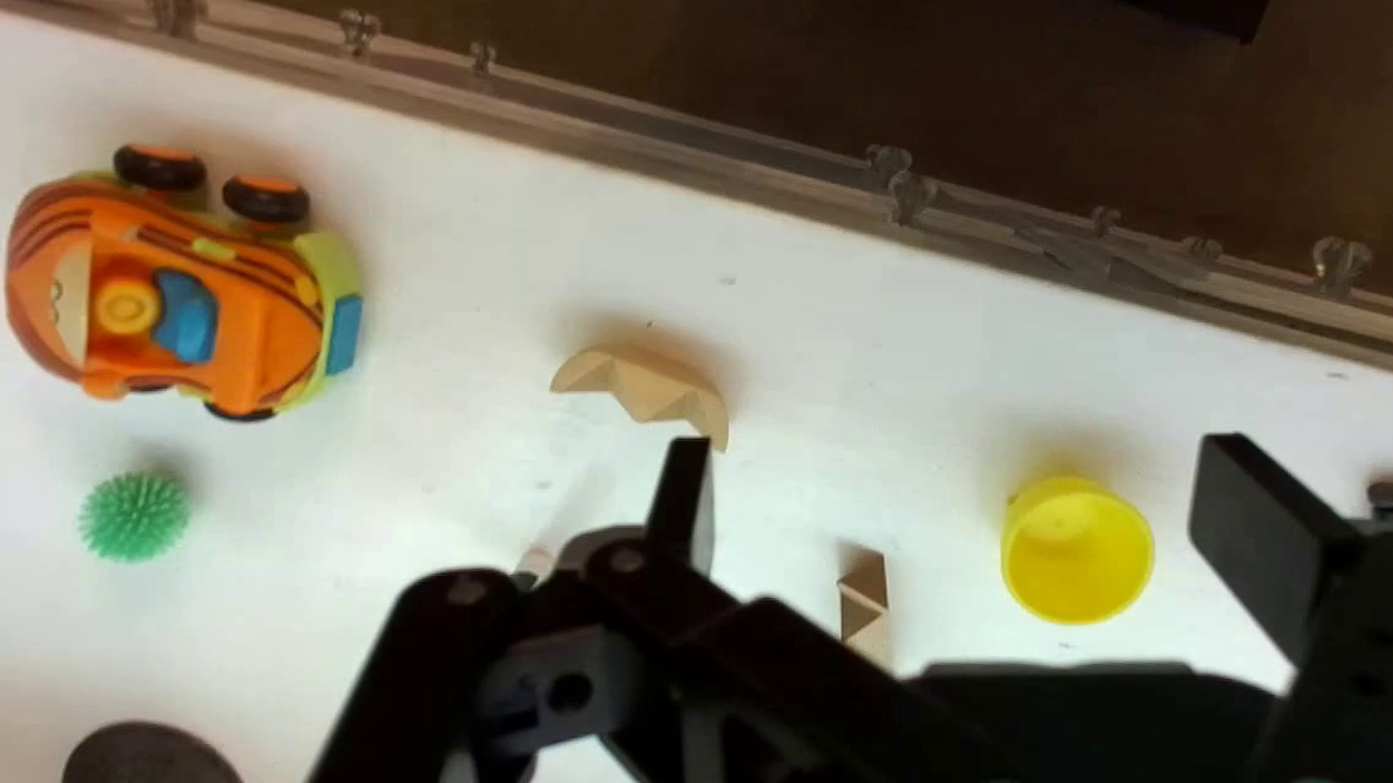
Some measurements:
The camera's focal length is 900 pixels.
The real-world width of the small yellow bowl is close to 60 millimetres.
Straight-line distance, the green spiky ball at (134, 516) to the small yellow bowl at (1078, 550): 385 millimetres.
